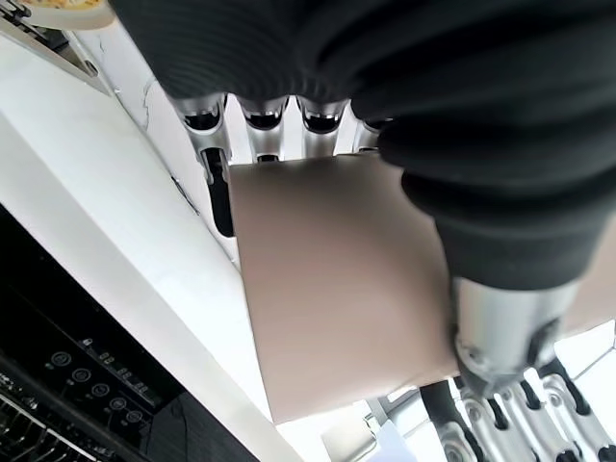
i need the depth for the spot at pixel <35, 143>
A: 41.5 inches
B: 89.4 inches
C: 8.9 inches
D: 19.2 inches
C
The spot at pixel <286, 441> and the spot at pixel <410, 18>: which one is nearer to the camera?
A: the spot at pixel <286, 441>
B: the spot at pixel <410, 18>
B
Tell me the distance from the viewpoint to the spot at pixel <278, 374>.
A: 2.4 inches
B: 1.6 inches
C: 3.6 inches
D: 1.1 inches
C
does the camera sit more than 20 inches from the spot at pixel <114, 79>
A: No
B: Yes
B
